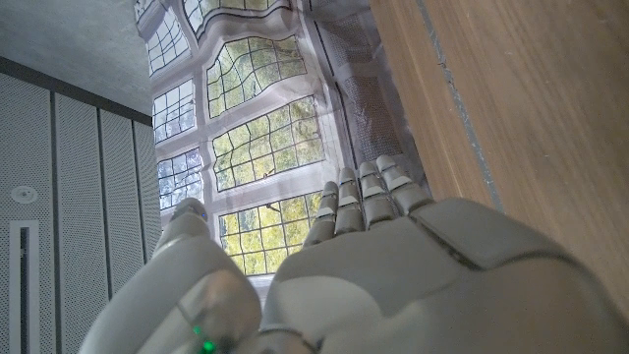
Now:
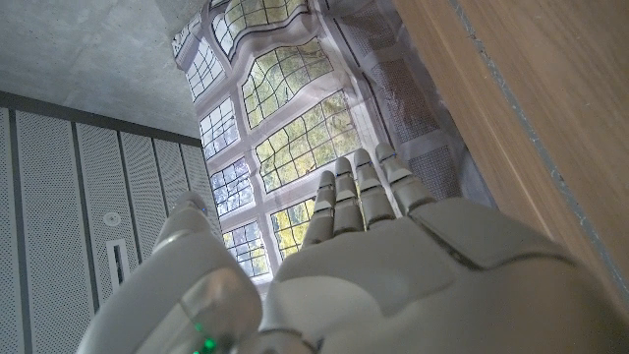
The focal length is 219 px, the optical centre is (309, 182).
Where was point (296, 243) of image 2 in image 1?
[242, 251]
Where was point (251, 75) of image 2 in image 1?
[218, 59]
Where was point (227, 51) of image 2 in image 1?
[195, 28]
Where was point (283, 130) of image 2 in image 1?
[245, 126]
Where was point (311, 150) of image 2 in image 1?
[272, 153]
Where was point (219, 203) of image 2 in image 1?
[163, 194]
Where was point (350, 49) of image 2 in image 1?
[326, 56]
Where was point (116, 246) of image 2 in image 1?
[24, 228]
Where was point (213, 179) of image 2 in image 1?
[160, 166]
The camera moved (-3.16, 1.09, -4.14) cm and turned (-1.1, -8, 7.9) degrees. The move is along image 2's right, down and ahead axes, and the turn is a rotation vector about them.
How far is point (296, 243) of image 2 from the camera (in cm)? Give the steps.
In image 1: (242, 251)
Lens distortion: small
Without the rotation = (242, 251) rotated by (1.1, 8, -7.9) degrees = (284, 251)
Shift in x = 284 - 296 = -12 px
Pixels from centre = 284 - 309 = -25 px
Depth = (focal length * move right - pixels from centre * move ahead) / shift = (219 * (-3.16) - (-25) * (-4.14)) / (-12) = (-692.04 - 103.5) / (-12) = -795.54 / (-12) = 66.3 cm
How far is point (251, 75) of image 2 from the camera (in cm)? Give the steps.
In image 1: (218, 59)
Lens distortion: small, but non-square pixels can throw off triangulation
Depth: about 74.9 cm
